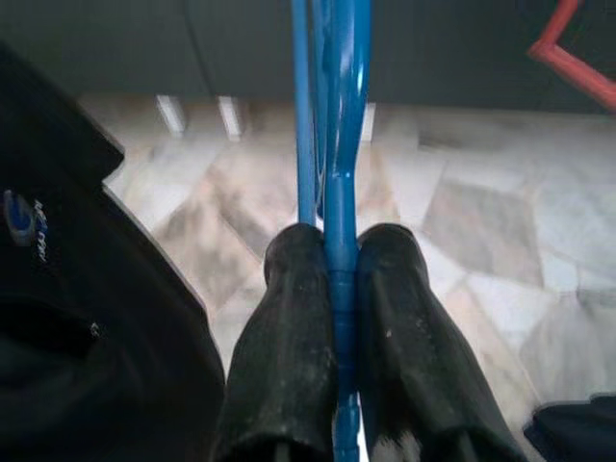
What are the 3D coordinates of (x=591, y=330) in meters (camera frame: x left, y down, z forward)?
(-0.572, 0.195, 0.773)

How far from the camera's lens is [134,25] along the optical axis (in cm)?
82.0

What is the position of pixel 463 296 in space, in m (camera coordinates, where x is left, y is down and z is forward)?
(-0.335, 0.136, 0.829)

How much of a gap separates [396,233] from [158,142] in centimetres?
119.8

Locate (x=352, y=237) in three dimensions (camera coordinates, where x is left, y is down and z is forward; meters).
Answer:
(-0.010, 0.001, 0.089)

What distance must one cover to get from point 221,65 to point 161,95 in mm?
202

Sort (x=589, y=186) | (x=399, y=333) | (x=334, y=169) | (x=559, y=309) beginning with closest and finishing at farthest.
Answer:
(x=399, y=333)
(x=334, y=169)
(x=559, y=309)
(x=589, y=186)

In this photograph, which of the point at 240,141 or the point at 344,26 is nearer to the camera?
the point at 344,26

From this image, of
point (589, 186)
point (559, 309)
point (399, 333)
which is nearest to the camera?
point (399, 333)

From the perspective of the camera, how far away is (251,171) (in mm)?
1064

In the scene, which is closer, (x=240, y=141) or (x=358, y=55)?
(x=358, y=55)

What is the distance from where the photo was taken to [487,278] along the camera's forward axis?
0.85m

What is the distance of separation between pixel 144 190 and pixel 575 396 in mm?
1087

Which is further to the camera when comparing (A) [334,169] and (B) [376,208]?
(B) [376,208]

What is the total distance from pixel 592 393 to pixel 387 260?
2.838 feet

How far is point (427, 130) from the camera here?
3.588ft

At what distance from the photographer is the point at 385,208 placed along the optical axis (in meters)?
0.96

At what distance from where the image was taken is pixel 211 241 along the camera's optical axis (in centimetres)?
95.5

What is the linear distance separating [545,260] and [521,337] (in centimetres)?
19.9

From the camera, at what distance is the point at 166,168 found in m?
1.10

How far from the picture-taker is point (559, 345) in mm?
762

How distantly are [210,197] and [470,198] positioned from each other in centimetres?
66.6

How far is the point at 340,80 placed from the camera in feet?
0.26
